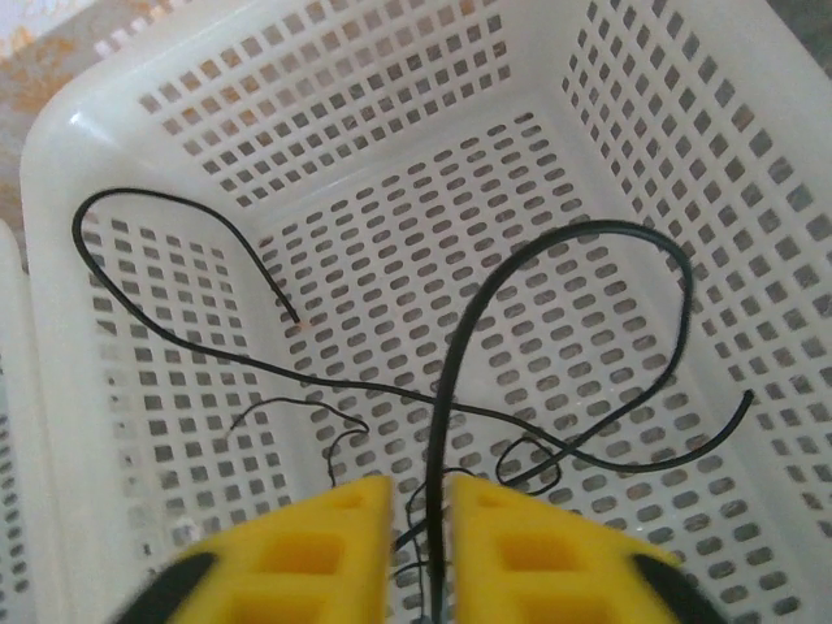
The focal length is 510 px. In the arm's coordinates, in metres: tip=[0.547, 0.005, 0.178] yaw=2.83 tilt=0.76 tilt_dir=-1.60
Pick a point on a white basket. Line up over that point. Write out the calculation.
White basket: at (385, 142)
Going straight down, the gripper lands at: (507, 468)
Gap right in the image ≈ -0.056 m
Gap up in the image ≈ 0.169 m
Image right, in the arm's axes = (cos(yaw), sin(yaw)) = (cos(2.83), sin(2.83)) = (-0.952, 0.307)
Image up, in the arm's axes = (-sin(yaw), cos(yaw)) = (-0.307, -0.952)
Move = gap right * image right + gap up * image up = -0.056 * (-0.952, 0.307) + 0.169 * (-0.307, -0.952) = (0.001, -0.178) m
Target = tip + move = (0.547, 0.005) + (0.001, -0.178) = (0.548, -0.173) m
Length of the move = sqrt(0.001^2 + (-0.178)^2) = 0.178 m
Lined up to begin with (within 0.02 m)? 0.178 >= 0.02, so no
